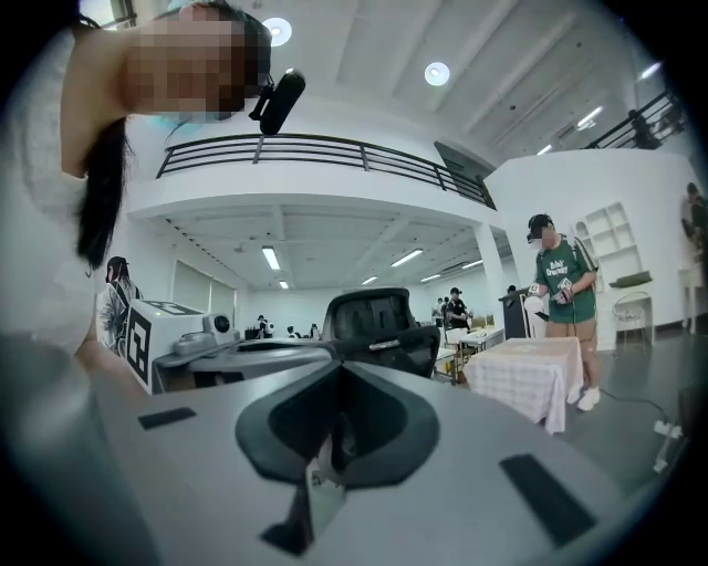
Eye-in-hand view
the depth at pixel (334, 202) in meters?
Approximately 1.92 metres
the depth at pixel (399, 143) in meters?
Approximately 2.74 metres
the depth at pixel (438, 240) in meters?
Approximately 3.72 metres
